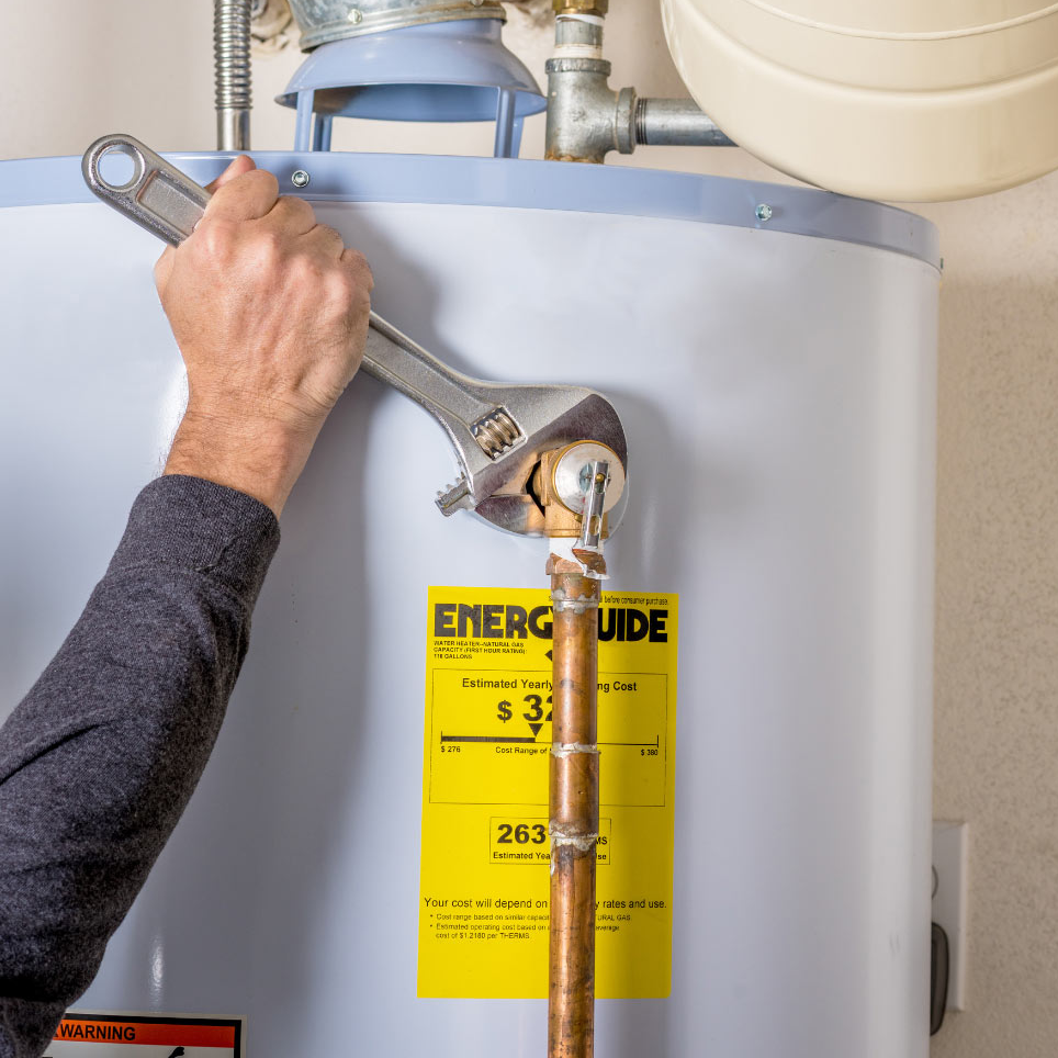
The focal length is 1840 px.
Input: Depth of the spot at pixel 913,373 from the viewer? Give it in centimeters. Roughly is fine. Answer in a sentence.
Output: In this image, the depth of the spot at pixel 913,373 is roughly 93cm.
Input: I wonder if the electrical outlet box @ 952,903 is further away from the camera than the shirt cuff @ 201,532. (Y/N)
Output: Y
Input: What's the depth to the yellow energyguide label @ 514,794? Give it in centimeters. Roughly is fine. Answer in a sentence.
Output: In camera coordinates, the yellow energyguide label @ 514,794 has a depth of 84cm.
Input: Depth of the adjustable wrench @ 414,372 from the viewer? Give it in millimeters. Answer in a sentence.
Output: The distance between the lens and the adjustable wrench @ 414,372 is 836mm.
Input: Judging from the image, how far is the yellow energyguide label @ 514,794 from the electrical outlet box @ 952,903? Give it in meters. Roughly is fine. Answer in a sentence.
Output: Taking depth into account, the yellow energyguide label @ 514,794 and the electrical outlet box @ 952,903 are 0.52m apart.
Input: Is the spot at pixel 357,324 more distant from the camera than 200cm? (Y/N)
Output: N
